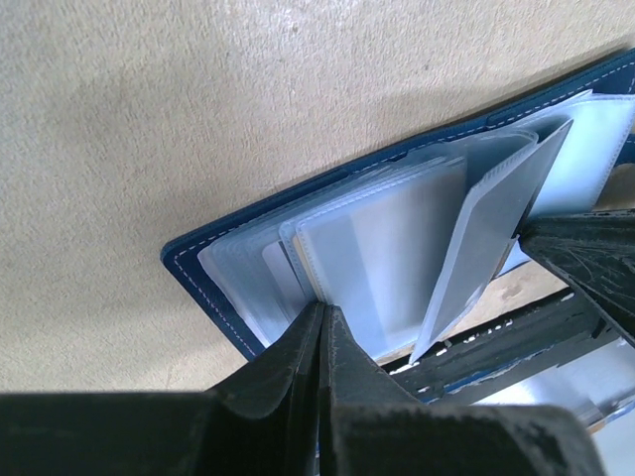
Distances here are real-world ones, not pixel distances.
Q1. How far is the point at x=206, y=29 located from the point at x=299, y=230?
A1. about 5.6 cm

Q2. Measured from the camera, is the point at x=21, y=40 farther than the point at x=482, y=221? Yes or no?
A2. no

Q3. What's the range from the camera to the point at x=382, y=129?
A3. about 11.9 cm

Q4. How far away does the point at x=299, y=230 sit from the point where this was shot?
A4. about 12.2 cm

Q5. I'd like the distance from the camera to the point at x=351, y=39.
A5. about 9.8 cm

